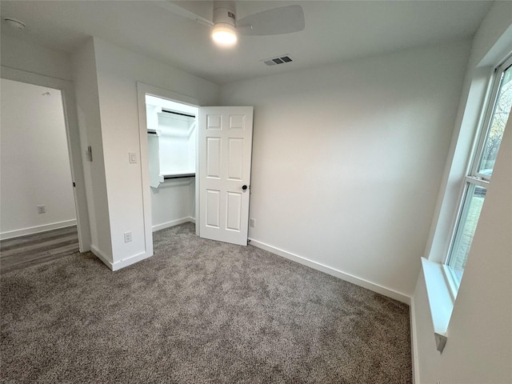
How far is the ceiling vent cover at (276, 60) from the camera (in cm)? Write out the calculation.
Edge pixels: (264, 64), (291, 58)
Physical size ~ 28.7 cm
Size in the image = sqrt((291 - 264)**2 + (64 - 58)**2) = 28 px
Focal length ~ 200 px
Depth = focal length * physical size / size in the image = 200 * 28.7 / 28 = 205.0 cm
